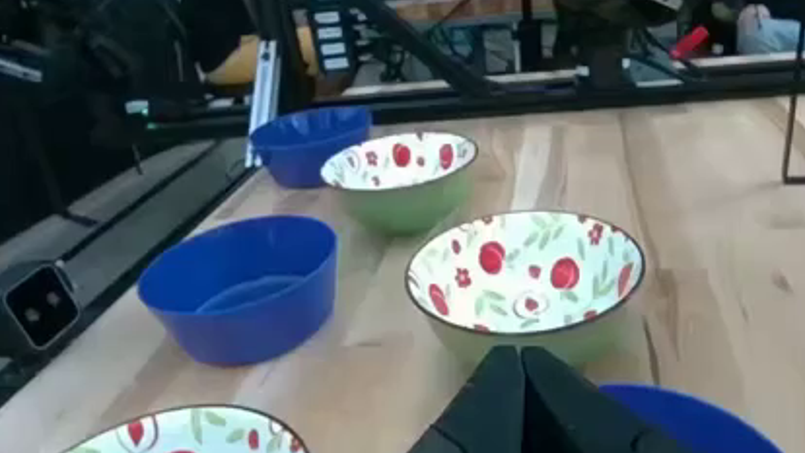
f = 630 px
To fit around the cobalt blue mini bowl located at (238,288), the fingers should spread 9.9 centimeters.
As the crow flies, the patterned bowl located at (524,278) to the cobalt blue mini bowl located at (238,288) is 20.0 centimeters.
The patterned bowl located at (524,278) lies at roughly 38.2 centimeters from the camera.
